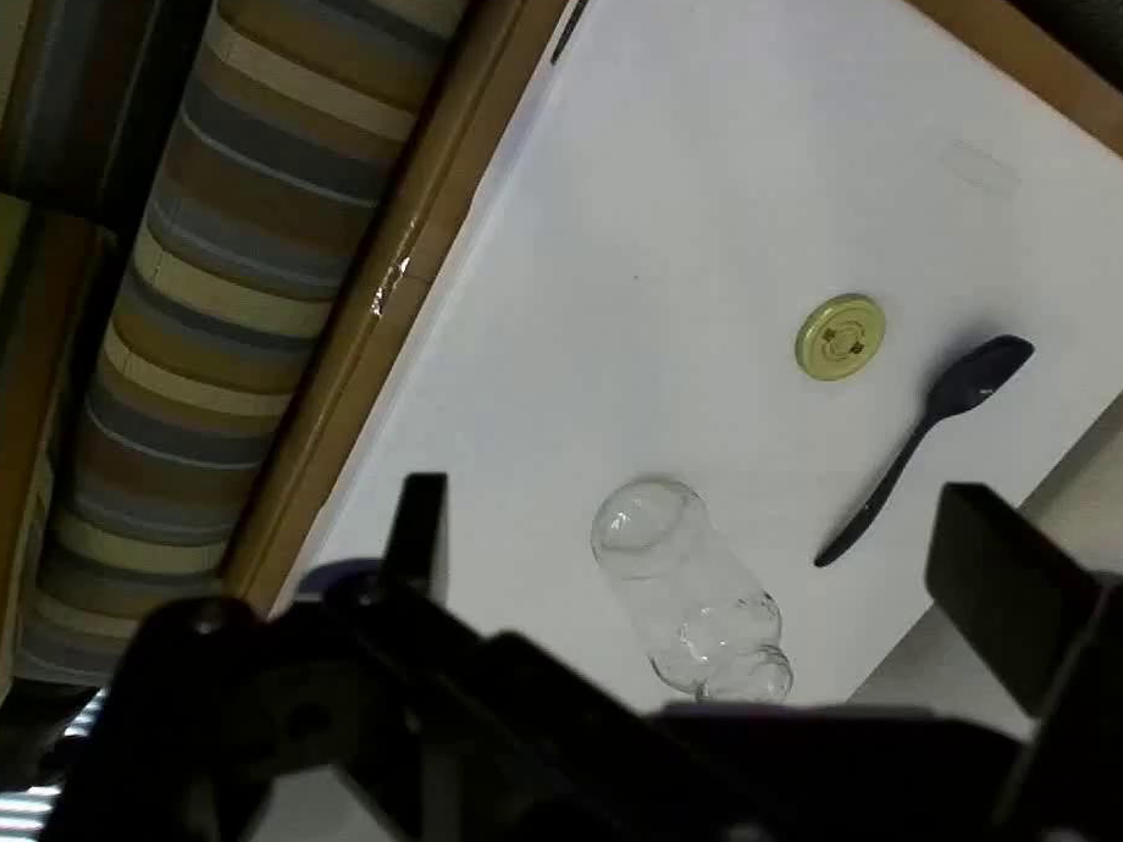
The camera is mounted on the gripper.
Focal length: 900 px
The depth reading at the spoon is 70.0 cm.
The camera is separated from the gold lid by 63.5 cm.
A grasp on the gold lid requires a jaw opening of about 6.7 cm.
